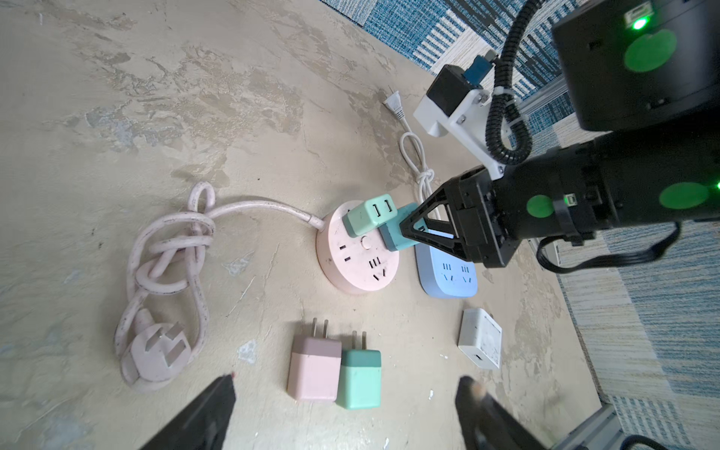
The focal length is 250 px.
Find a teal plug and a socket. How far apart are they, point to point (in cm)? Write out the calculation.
Teal plug: at (376, 210), depth ~ 25.2 cm
Socket: at (358, 264), depth ~ 27.4 cm
Gap in the image plane ~ 5.7 cm
Depth gap = 27.4 - 25.2 = 2.2 cm
Straight-line distance = sqrt(gap in the image plane**2 + depth gap**2) = sqrt(5.7**2 + 2.2**2) = 6.1 cm
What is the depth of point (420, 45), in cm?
58.1
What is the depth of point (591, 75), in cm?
13.2
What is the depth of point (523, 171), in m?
0.181
